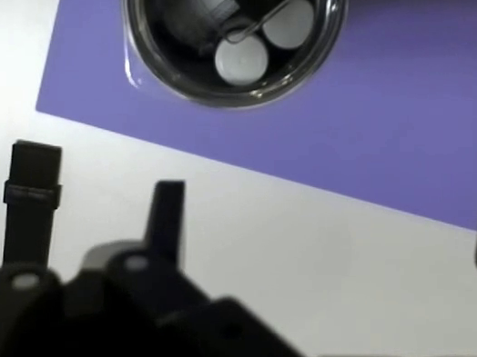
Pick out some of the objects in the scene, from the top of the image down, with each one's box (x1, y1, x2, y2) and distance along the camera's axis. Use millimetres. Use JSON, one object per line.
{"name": "white round tablet", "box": [215, 35, 269, 86], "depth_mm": 238}
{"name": "black strap", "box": [3, 140, 62, 265], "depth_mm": 378}

